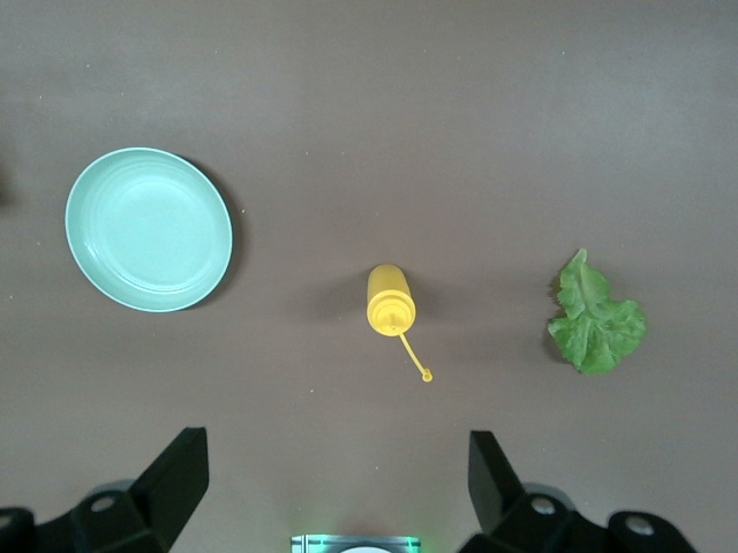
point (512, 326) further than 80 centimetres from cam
no
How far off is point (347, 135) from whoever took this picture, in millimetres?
around 528 millimetres
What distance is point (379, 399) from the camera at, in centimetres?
around 61.3 centimetres
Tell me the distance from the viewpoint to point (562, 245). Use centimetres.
around 56.2 centimetres
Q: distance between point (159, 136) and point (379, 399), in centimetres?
around 43.5 centimetres
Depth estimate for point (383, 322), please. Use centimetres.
around 42.8 centimetres
